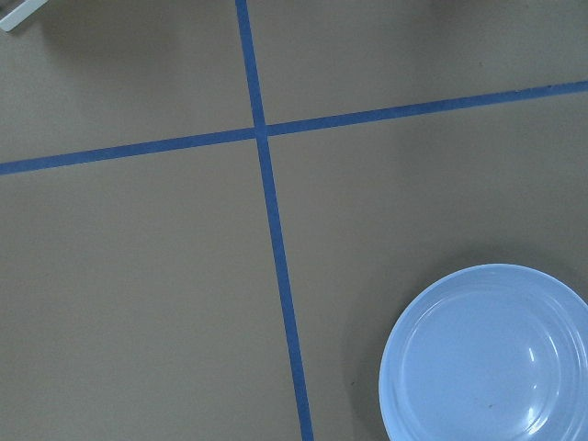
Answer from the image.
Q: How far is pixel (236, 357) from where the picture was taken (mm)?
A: Around 362 millimetres.
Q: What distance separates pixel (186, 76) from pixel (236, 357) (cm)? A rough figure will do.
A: Approximately 24 centimetres.
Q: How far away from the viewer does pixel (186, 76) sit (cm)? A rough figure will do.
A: It's roughly 37 centimetres from the lens.
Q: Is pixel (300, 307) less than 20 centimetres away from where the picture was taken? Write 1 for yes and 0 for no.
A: 0
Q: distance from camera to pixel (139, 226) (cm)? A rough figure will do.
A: It's about 36 centimetres away.
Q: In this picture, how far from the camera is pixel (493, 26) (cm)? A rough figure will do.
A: I'd estimate 39 centimetres.
